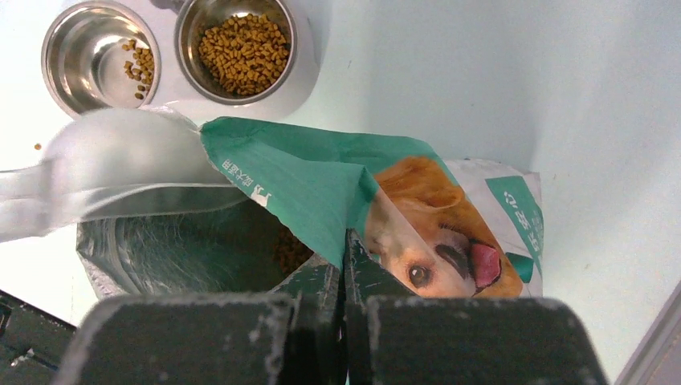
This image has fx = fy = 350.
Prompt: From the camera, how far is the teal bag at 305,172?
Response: 129mm.

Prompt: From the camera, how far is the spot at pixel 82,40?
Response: 389mm.

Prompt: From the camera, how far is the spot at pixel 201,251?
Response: 156mm.

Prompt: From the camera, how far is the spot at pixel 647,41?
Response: 388mm.

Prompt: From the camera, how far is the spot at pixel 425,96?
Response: 406mm.

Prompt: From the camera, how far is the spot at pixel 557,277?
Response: 420mm.

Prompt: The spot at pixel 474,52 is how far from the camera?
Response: 398mm.

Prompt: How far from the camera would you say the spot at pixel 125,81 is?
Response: 414mm.

